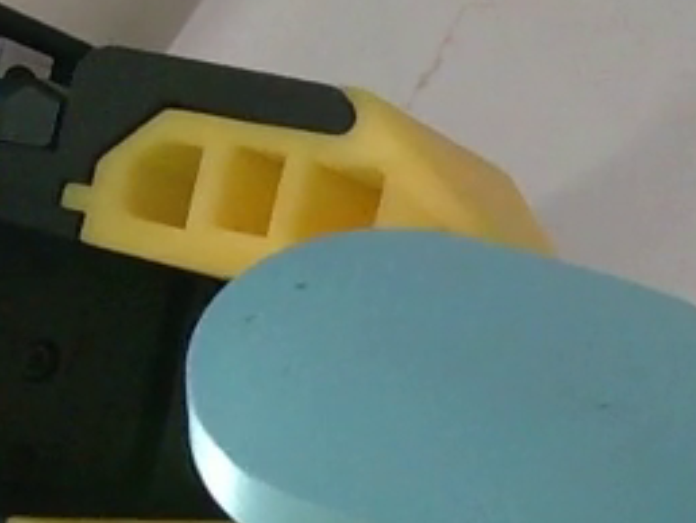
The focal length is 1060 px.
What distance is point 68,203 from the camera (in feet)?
0.47

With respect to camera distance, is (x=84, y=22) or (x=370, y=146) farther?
(x=84, y=22)

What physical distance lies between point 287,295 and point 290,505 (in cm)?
2.6

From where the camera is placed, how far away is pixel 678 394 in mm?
100

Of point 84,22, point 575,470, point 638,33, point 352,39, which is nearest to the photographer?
point 575,470

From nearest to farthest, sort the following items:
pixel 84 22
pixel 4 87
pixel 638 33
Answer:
pixel 4 87 < pixel 638 33 < pixel 84 22

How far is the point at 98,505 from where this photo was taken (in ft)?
0.55

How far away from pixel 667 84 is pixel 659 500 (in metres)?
0.38

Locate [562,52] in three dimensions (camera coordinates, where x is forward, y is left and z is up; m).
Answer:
(0.481, -0.099, 0.095)

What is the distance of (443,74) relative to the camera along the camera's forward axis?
0.53 m

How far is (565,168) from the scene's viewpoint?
46.3cm

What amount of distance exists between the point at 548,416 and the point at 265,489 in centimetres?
2.7

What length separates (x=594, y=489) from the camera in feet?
0.30

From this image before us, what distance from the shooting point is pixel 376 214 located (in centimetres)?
13.8

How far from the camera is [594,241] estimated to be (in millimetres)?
442

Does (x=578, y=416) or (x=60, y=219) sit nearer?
(x=578, y=416)

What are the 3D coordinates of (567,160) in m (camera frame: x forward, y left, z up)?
(0.463, -0.098, 0.044)

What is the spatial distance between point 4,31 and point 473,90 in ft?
1.20

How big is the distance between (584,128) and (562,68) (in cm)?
3.4

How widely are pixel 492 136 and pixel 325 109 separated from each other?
1.224 feet

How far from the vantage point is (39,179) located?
14.4cm

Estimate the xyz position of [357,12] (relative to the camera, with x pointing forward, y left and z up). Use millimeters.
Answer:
(581, -7, 134)

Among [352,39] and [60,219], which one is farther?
[352,39]
